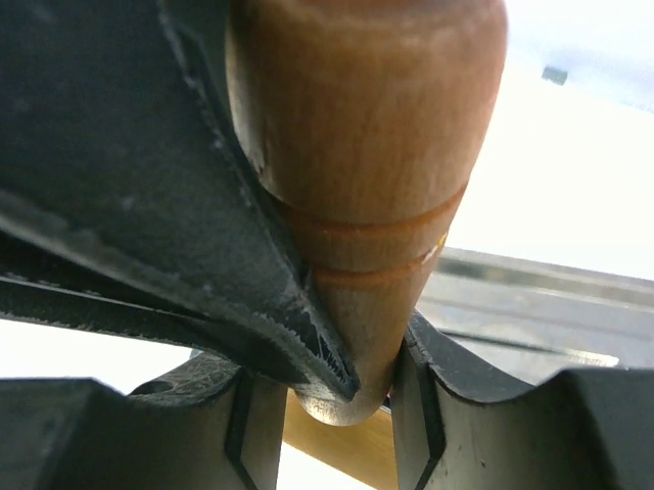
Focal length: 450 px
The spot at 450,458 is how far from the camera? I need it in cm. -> 6.3
